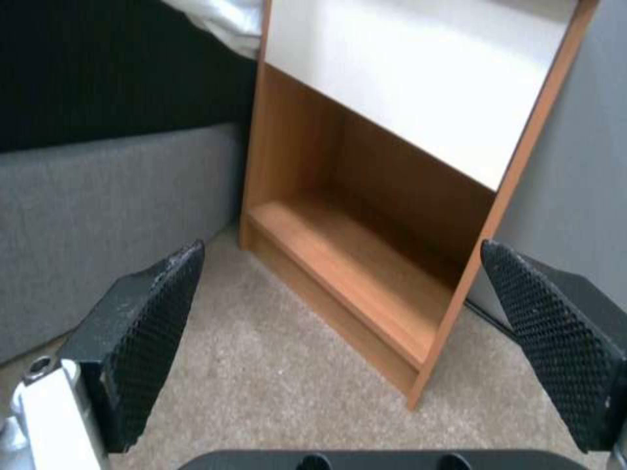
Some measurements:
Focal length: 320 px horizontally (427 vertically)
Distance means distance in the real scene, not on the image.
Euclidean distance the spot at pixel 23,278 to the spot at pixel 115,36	22.4cm
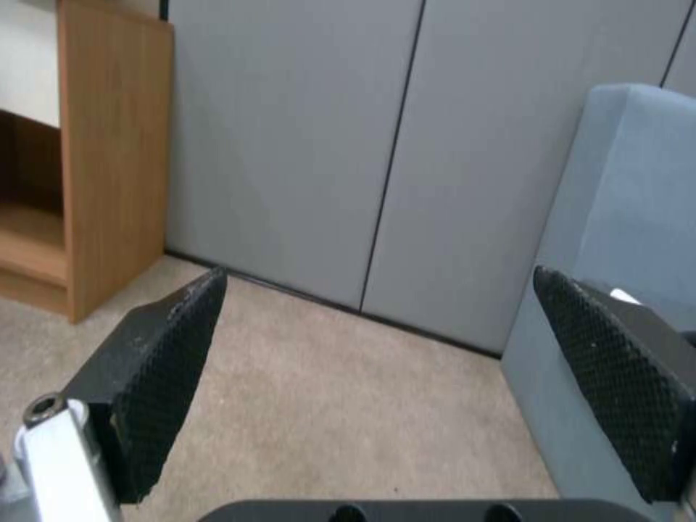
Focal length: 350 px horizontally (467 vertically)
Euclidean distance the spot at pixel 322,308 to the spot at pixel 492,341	46.3cm
